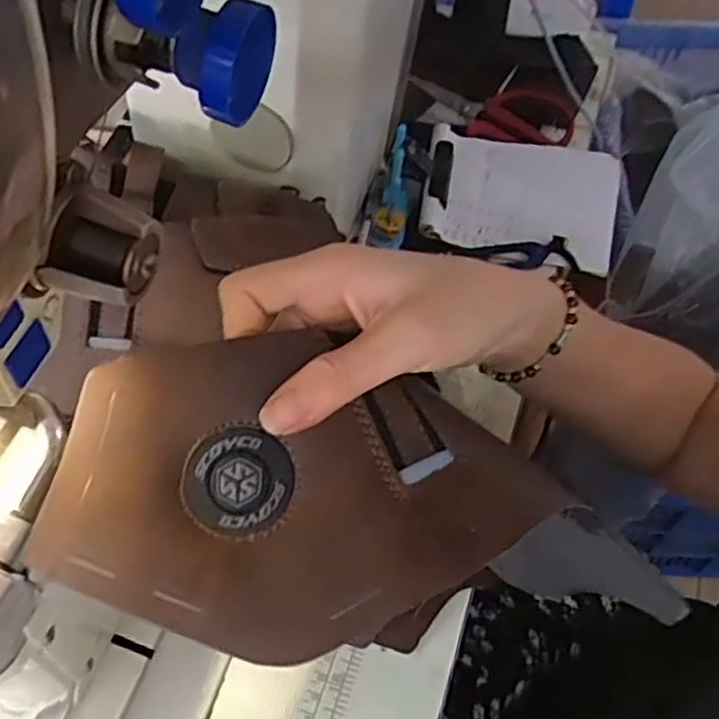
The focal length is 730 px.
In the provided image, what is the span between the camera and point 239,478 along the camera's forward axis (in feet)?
0.840

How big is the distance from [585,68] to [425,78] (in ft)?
0.431

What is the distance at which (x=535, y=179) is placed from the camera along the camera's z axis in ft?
1.803

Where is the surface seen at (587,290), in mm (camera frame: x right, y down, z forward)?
(174, -53, 556)

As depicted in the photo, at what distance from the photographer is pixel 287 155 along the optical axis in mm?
414

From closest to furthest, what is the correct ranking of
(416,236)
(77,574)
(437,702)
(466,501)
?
(77,574)
(466,501)
(437,702)
(416,236)

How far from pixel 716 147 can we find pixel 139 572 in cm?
51.6

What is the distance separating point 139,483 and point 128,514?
11 millimetres

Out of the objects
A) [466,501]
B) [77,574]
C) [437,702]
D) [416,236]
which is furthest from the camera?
[416,236]

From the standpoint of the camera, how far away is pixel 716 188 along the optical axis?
0.567 metres

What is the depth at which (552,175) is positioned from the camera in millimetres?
548

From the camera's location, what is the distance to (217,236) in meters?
0.372

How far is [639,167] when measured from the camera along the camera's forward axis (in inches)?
38.40

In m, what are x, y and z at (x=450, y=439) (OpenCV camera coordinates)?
(0.036, 0.031, 0.286)

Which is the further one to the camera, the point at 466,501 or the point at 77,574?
the point at 466,501

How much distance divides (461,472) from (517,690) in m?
0.335

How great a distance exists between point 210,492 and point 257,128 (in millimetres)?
225

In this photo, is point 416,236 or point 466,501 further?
point 416,236

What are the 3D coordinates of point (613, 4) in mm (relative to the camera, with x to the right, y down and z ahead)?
(446, -622, 1278)

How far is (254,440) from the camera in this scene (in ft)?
0.850

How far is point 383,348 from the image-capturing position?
0.254m

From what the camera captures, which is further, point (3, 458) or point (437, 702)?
point (437, 702)

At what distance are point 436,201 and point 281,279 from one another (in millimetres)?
293
